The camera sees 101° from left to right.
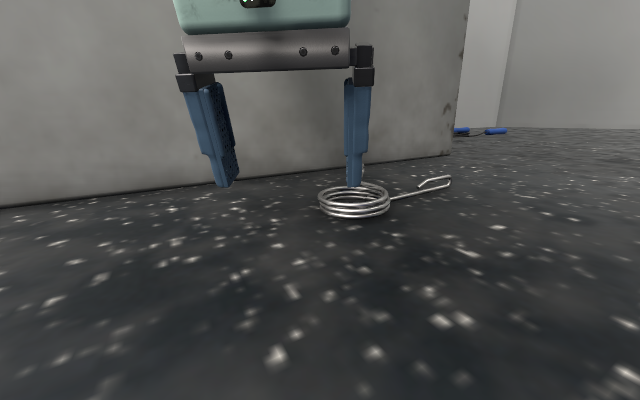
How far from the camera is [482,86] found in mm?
1669

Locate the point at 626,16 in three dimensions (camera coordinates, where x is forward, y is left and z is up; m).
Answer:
(1.263, -1.450, 0.868)

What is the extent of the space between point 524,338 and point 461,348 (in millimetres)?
24

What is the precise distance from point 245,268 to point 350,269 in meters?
0.055

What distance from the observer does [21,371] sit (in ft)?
0.276

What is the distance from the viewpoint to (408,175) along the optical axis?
14.05 inches

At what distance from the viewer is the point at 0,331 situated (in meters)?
0.101

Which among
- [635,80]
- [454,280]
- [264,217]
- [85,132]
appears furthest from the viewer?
[635,80]

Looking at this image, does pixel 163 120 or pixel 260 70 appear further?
pixel 163 120

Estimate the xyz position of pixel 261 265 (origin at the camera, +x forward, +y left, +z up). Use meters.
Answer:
(0.143, 0.031, -0.035)

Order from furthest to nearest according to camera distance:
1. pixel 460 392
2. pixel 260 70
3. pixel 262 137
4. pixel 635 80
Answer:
pixel 635 80 > pixel 262 137 > pixel 260 70 > pixel 460 392

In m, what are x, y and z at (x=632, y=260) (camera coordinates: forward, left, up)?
(0.142, -0.166, -0.032)

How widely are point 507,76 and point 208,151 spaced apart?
7.059ft

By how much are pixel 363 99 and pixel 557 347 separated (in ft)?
0.486

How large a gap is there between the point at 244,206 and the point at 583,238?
0.246 m

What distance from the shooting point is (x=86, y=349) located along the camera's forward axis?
0.302ft

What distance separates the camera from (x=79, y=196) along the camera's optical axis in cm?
26.5

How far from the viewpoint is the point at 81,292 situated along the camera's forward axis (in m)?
0.123

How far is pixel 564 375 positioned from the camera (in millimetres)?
80

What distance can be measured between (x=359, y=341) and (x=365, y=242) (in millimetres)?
79

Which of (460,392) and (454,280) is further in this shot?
(454,280)

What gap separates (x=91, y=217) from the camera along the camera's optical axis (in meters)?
0.220

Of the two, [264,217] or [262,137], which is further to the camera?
[262,137]
